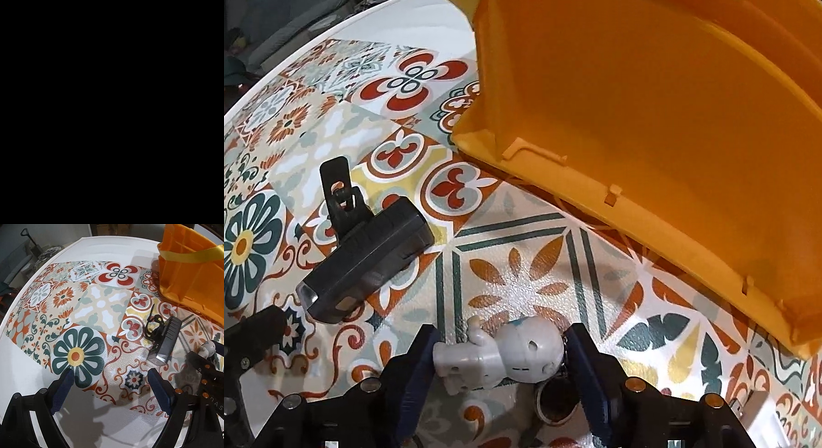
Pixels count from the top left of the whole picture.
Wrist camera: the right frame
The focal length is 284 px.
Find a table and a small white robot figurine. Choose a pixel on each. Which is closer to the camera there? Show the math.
Table: pixel (543, 278), depth ≈ 13.7 cm
Small white robot figurine: pixel (498, 356), depth ≈ 10.1 cm
Comparison: 10.1 < 13.7
Closer to the camera: small white robot figurine
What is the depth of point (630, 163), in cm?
11.3
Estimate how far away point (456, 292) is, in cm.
13.5
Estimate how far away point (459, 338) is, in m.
0.126
